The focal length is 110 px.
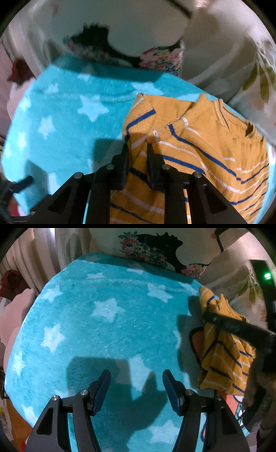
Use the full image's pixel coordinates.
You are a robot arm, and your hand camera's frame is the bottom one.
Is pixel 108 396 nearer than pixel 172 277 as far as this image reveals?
Yes

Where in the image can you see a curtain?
[34, 254]

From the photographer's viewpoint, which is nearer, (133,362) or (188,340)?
(133,362)

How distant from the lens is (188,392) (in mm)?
72

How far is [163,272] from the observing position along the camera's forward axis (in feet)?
0.764

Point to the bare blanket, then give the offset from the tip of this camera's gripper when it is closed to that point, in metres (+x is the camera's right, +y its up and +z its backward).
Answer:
[103,335], offset (-0.050, 0.047, -0.026)

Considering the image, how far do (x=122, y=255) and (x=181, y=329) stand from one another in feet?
0.844

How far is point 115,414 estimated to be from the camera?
0.400 feet

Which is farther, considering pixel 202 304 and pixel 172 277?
pixel 172 277

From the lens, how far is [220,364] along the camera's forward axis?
114 mm

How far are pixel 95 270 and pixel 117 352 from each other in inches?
8.57

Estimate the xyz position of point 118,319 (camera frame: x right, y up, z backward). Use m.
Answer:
(-0.029, 0.038, -0.169)

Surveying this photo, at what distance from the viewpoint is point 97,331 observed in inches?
6.19

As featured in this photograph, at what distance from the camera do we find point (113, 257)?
234mm

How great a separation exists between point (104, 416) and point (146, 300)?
0.683 ft

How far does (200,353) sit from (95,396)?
185 mm

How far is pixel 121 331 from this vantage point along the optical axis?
0.163m

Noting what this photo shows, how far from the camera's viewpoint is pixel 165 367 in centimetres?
15.4

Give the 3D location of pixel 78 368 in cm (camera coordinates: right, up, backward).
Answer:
(-8.5, -3.6, -13.5)
